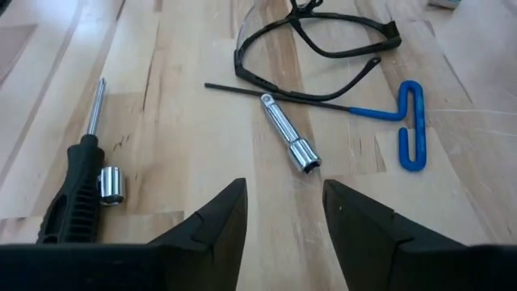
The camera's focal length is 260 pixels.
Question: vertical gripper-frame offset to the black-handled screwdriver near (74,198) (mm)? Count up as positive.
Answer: -26

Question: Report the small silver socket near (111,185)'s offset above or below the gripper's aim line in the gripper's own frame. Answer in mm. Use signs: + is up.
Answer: -25

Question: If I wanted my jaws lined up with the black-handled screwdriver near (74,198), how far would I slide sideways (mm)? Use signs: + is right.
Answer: -120

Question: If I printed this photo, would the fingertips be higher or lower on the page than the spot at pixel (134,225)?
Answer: Higher

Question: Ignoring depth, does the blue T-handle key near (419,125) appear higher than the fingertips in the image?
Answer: Yes

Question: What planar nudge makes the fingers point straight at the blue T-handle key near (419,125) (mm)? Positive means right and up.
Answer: 102, 5

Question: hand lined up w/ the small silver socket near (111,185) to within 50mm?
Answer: No

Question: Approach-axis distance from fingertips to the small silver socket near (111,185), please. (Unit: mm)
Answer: 49

